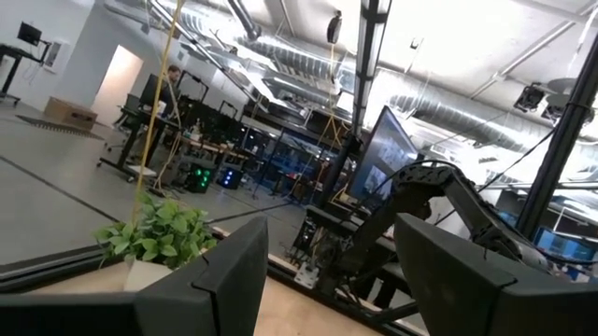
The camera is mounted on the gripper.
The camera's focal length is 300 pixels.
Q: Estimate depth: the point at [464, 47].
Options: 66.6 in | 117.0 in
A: 117.0 in
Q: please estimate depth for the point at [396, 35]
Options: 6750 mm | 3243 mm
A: 3243 mm
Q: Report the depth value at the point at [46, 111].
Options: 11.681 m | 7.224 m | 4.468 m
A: 4.468 m
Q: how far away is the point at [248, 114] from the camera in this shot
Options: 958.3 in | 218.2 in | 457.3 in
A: 218.2 in
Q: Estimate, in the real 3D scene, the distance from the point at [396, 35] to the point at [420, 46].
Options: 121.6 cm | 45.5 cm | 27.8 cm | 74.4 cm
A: 27.8 cm
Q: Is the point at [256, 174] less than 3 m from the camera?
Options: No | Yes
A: No
